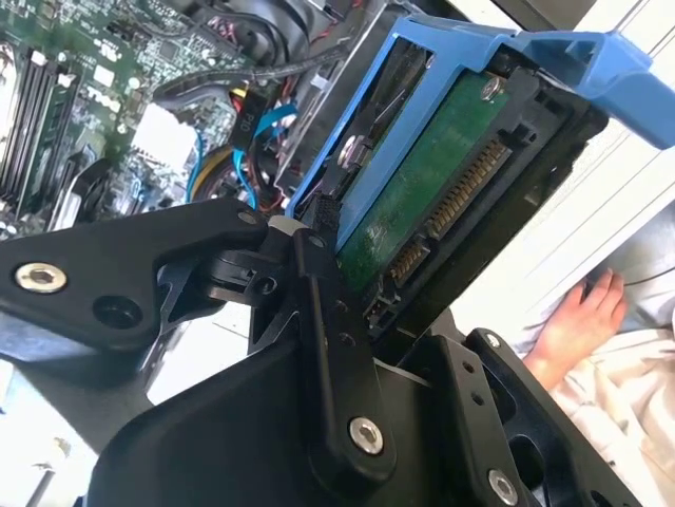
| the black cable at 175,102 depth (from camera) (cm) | 20.4 |
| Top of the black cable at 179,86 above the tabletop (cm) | 14.0 |
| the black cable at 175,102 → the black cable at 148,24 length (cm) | 15.6 |
